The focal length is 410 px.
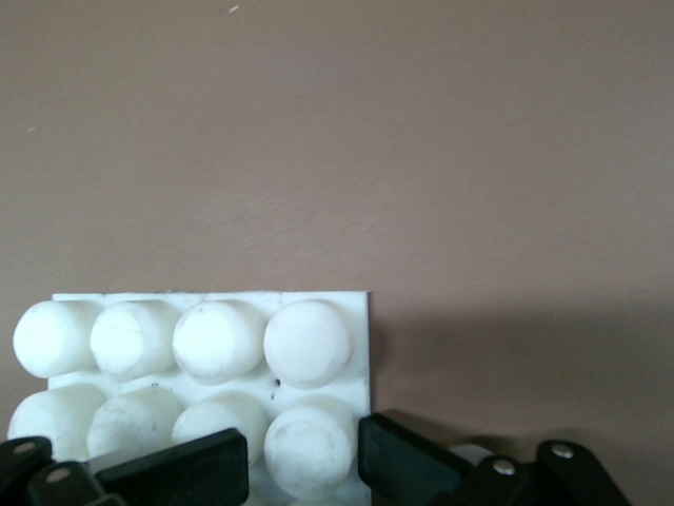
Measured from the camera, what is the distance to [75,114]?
0.182 metres

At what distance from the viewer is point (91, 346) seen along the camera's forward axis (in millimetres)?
149

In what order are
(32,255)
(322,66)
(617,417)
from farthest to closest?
(32,255) > (322,66) > (617,417)

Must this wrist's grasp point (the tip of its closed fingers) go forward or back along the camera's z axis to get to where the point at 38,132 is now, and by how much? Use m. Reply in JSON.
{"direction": "forward", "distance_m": 0.022}

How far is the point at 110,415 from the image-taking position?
0.134 metres

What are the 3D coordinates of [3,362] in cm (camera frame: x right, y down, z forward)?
(-14.8, 4.7, 17.8)

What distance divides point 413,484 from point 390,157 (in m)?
0.105

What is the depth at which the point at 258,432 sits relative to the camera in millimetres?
136

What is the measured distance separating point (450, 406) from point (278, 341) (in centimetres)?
6.2

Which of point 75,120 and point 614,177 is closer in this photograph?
point 614,177

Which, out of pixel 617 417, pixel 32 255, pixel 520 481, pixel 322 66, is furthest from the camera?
pixel 32 255

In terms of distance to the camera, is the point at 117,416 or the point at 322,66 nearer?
the point at 117,416

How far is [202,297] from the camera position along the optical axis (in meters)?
0.155

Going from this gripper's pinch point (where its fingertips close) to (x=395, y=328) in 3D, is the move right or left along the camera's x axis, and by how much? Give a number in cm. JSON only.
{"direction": "right", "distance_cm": 3.0}

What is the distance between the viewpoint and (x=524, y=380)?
132 millimetres

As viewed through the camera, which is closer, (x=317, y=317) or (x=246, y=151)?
(x=317, y=317)

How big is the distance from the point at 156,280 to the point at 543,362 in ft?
0.482

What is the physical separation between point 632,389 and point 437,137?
0.103m

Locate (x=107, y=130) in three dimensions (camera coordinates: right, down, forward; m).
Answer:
(-0.102, -0.055, 0.178)

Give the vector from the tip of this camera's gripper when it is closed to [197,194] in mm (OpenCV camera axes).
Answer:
(-47, -84, 1)

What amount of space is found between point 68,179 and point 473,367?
18.5 centimetres

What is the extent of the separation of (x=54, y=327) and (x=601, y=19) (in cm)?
21.8

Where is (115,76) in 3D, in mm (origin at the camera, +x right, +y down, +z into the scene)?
(-100, -79, 180)

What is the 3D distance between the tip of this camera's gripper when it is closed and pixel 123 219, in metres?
0.110

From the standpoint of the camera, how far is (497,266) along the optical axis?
137 mm

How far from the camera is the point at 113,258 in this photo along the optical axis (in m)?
0.171

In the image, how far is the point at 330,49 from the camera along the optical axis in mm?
159
